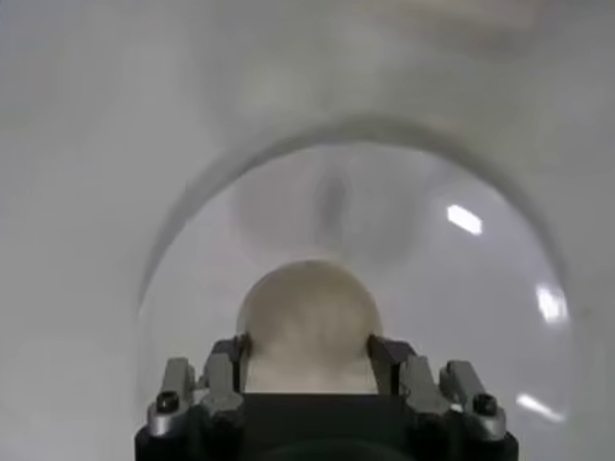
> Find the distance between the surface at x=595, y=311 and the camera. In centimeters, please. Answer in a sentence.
In camera coordinates, the surface at x=595, y=311 has a depth of 36.9 cm.
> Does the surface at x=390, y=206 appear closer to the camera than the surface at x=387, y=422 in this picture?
No
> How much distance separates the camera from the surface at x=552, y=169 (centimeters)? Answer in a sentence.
The depth of the surface at x=552, y=169 is 36.0 cm.
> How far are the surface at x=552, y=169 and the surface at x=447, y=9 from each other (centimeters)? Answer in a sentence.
Measured in 3D, the distance from the surface at x=552, y=169 to the surface at x=447, y=9 is 14.0 cm.
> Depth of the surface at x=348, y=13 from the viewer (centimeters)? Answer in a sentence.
Along the camera's viewing axis, the surface at x=348, y=13 is 33.8 cm out.
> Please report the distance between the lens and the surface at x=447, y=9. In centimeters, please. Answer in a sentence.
Relative to the camera, the surface at x=447, y=9 sits at a depth of 34.5 cm.
